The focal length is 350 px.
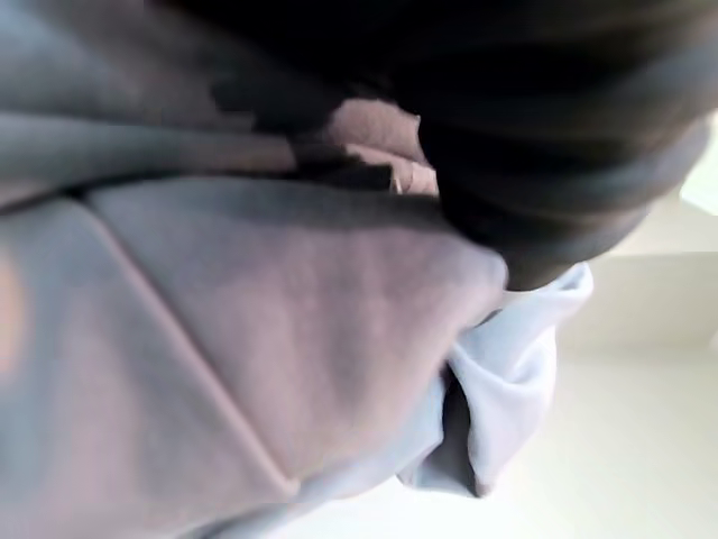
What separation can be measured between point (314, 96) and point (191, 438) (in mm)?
89

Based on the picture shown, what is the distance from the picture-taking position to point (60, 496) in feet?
0.248

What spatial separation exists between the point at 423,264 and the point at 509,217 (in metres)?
0.020

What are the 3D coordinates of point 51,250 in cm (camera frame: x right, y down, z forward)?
(-6.8, -0.8, 7.6)

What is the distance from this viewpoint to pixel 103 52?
0.259 ft

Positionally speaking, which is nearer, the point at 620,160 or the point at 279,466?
the point at 620,160

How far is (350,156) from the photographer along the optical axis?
0.332 feet

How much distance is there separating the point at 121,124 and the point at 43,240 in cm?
3.1

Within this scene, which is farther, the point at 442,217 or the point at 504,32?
the point at 442,217

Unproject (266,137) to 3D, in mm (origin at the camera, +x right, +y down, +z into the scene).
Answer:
(-26, -39, 91)

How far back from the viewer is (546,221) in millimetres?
62

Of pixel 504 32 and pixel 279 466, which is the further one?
pixel 279 466

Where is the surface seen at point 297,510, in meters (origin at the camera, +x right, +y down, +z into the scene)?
(-0.015, 0.049, 0.079)

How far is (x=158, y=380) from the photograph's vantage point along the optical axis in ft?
0.270

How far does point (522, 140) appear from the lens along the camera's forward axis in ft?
0.177

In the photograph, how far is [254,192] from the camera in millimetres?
88

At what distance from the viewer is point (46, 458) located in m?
0.071

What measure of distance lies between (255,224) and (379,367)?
0.047 metres

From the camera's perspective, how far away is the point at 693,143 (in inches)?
2.67

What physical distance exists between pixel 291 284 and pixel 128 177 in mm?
47

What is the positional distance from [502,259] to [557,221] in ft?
0.046
